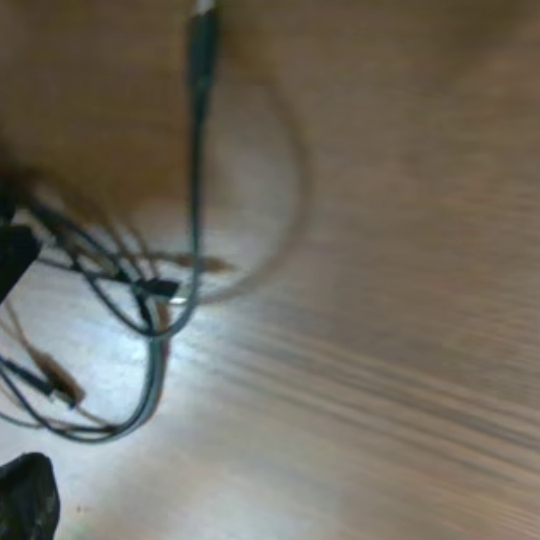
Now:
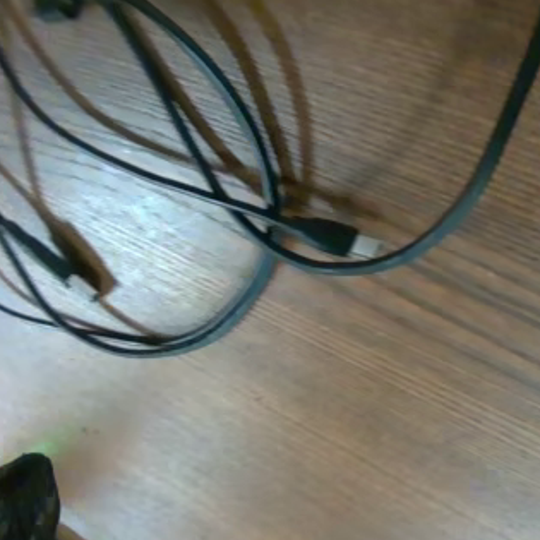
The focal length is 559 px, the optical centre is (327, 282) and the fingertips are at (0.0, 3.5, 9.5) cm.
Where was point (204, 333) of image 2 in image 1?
[137, 415]
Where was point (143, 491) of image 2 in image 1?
out of view
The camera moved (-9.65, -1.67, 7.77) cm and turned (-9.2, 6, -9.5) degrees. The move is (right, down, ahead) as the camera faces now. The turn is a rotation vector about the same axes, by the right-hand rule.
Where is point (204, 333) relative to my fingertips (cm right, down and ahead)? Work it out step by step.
In image 1: (137, 415)
Lens distortion: small
Corrected for the turn = (137, 415) rotated by (9.2, -6, 9.5) degrees = (61, 288)
Shift in x = 61 - 204 = -143 px
Pixels from centre = 61 - 327 = -266 px
Depth = (focal length * move right - pixels from centre * move ahead) / shift = (559 * (-9.65) - (-266) * 7.77) / (-143) = (-5394.35 - (-2066.82)) / (-143) = -3327.53 / (-143) = 23.3 cm
Right of the camera = (x - centre x) * depth / focal length = (204 - 327) * 23.3 / 559 = -5.1 cm
Down from the camera = (y - centre y) * depth / focal length = (333 - 282) * 23.3 / 559 = 2.1 cm
From the fingertips = (right, down, depth) - fingertips = (-5.1, 2.1, 23.3) - (0.0, 3.5, 9.5) = (-5.1, -1.4, 13.8) cm
Would the fingertips close on that exact spot? no
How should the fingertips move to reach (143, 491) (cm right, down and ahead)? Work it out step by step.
In image 1: out of view, so can't triangulate
Depth ~ 31.8 cm
Right of the camera ~ -10.6 cm
Down from the camera ~ 12.0 cm
From the fingertips = (right, down, depth) - fingertips = (-10.6, 12.0, 31.8) - (0.0, 3.5, 9.5) = (-10.6, 8.5, 22.3) cm
Would the fingertips close on that exact spot? no
